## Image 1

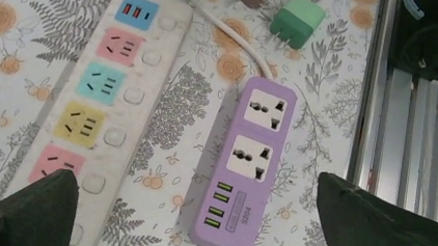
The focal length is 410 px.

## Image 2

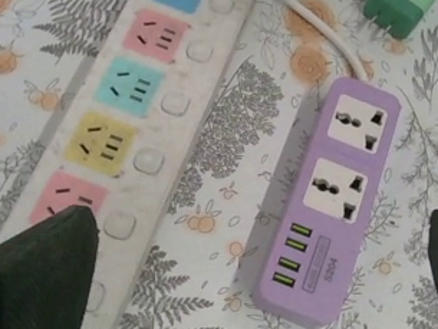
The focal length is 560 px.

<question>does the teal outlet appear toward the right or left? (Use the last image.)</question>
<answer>Left.</answer>
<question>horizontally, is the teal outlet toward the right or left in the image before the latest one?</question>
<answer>Left.</answer>
